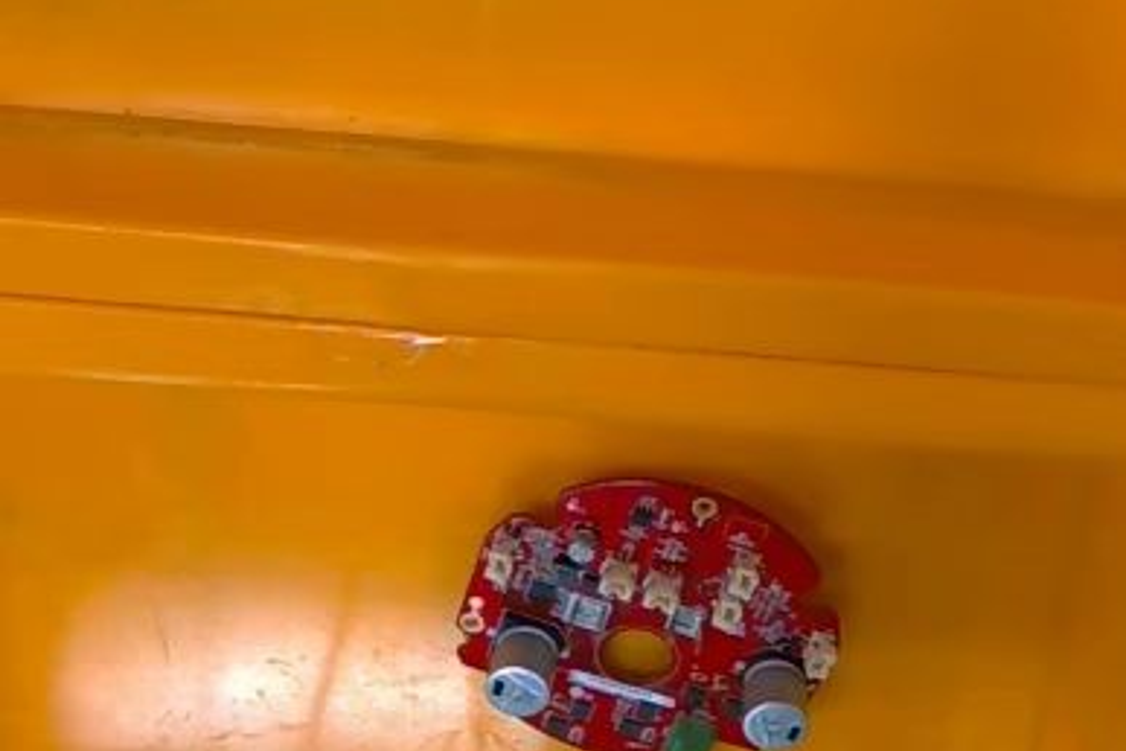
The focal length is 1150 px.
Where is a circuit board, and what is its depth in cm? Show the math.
Pixel: (705, 598)
Edge pixels: (477, 561), (823, 682)
Span in pixels = sqrt((823 - 477)**2 + (682 - 561)**2) = 367 px
Physical span ~ 9.1 cm
Depth = focal length * physical span / span in pixels = 1150 * 9.1 / 367 = 28.5 cm
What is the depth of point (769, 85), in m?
0.254
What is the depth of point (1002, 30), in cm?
25.1
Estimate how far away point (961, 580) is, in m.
0.289
